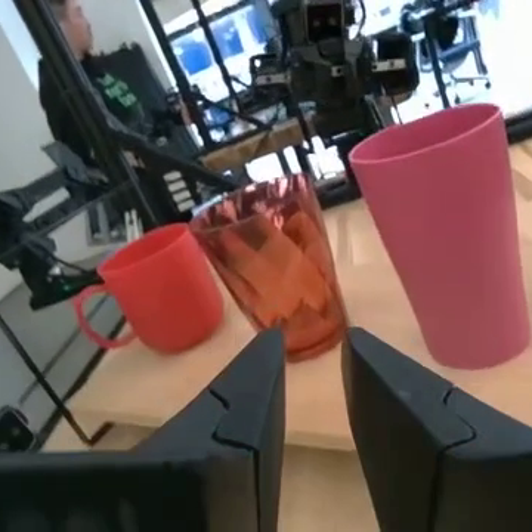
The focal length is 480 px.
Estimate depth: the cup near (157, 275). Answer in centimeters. Estimated at 39.1 cm.
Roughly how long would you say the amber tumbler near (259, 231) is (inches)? around 5.2 in
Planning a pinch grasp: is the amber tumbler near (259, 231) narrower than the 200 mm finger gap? Yes.
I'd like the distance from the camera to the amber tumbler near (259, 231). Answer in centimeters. Roughly 29.5 cm.
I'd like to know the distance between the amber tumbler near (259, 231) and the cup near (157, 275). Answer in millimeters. Around 133 mm, point to point.
